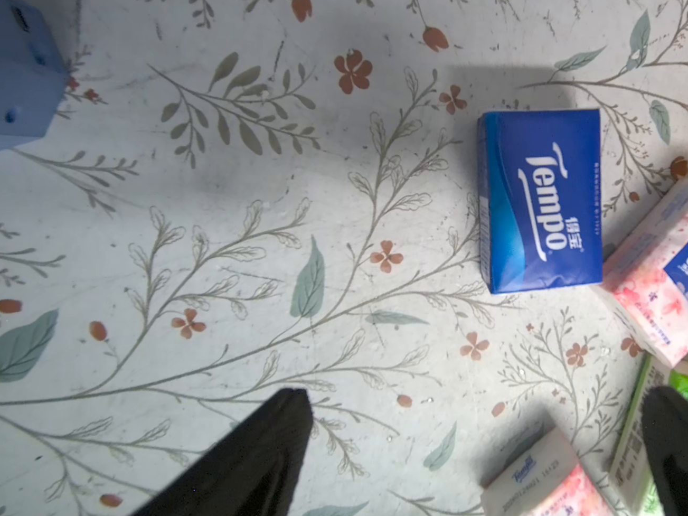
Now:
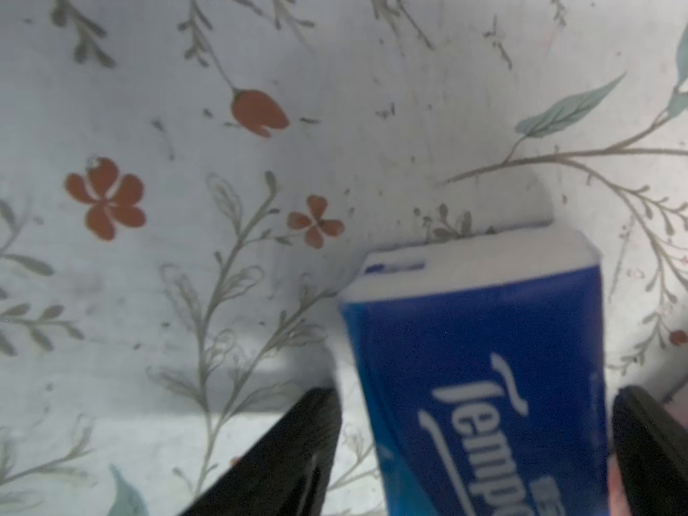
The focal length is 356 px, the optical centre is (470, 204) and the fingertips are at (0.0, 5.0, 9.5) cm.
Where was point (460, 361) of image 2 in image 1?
[539, 144]
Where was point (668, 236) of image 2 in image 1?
[627, 134]
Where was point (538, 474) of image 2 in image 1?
[570, 215]
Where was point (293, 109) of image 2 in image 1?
[452, 40]
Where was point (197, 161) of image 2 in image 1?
[401, 58]
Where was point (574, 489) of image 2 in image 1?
[585, 228]
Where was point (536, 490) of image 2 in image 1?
[568, 225]
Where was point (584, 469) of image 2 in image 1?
[591, 215]
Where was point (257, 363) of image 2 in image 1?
[409, 178]
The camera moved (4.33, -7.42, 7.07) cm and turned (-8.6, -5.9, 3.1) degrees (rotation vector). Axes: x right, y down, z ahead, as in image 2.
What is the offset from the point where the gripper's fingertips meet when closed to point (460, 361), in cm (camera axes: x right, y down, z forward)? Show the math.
Match in image 1: (539, 144)
Lens distortion: small
With the camera's turn undone = (539, 144) rotated by (8.6, 5.9, -3.1) degrees = (576, 80)
Shift in y = 80 − 361 = -281 px
Pixels from centre = 80 − 204 = -124 px
Depth = (focal length × move down − pixels from centre × move ahead) / shift = (356 × (-7.42) − (-124) × 7.07) / (-281) = (-2641.52 − (-876.68)) / (-281) = -1764.84 / (-281) = 6.3 cm
Right of the camera ≈ -0.2 cm
Down from the camera ≈ 2.6 cm
From the fingertips = (right, down, depth) − fingertips = (-0.2, 2.6, 6.3) − (0.0, 5.0, 9.5) = (-0.2, -2.4, -3.2) cm
Between the fingers? no
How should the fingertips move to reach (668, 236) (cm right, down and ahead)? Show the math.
Match in image 1: (627, 134)
Lens distortion: small
With the camera's turn undone = (627, 134) rotated by (8.6, 5.9, -3.1) degrees = (676, 60)
Shift in y = 60 − 236 = -176 px
Pixels from centre = 60 − 204 = -144 px
Depth = (focal length × move down − pixels from centre × move ahead) / shift = (356 × (-7.42) − (-144) × 7.07) / (-176) = (-2641.52 − (-1018.08)) / (-176) = -1623.44 / (-176) = 9.2 cm
Right of the camera = (x − centre x) × depth / focal length = (668 − 470) × 9.2 / 356 = 5.1 cm
Down from the camera = (y − centre y) × depth / focal length = (236 − 204) × 9.2 / 356 = 0.8 cm
From the fingertips = (right, down, depth) − fingertips = (5.1, 0.8, 9.2) − (0.0, 5.0, 9.5) = (5.1, -4.2, -0.3) cm
Between the fingers? no
